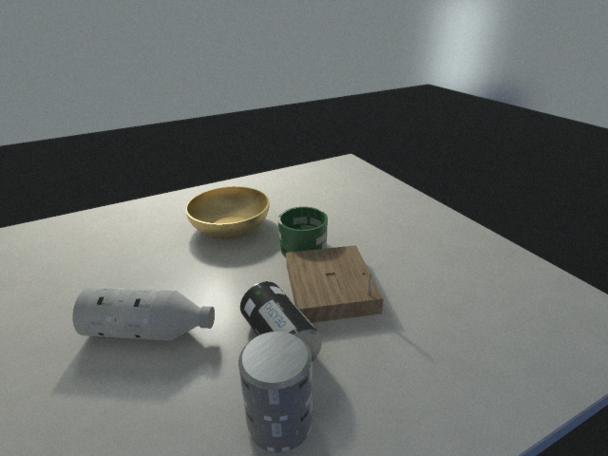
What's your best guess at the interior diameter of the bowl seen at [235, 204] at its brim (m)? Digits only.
0.159
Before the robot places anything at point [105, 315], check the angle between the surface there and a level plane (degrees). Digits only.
55
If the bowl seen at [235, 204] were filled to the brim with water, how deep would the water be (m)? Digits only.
0.054
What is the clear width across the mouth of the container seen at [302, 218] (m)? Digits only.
0.082
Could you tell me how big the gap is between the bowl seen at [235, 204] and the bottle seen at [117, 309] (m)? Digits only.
0.180
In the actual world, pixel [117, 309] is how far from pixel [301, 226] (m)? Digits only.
0.367
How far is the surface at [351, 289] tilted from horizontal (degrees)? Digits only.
0
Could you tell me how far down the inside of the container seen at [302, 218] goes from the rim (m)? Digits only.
0.063
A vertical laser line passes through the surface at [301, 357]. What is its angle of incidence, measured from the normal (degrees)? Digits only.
0
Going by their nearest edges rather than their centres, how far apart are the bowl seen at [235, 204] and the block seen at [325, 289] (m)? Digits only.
0.099
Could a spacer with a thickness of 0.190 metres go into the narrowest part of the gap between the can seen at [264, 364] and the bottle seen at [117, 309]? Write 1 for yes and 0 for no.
0
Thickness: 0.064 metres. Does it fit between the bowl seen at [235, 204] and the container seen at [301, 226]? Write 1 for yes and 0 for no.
0
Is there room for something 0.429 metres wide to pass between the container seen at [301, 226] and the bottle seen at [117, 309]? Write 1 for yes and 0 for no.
0
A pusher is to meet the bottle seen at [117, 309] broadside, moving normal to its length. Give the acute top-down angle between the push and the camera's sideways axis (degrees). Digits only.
84
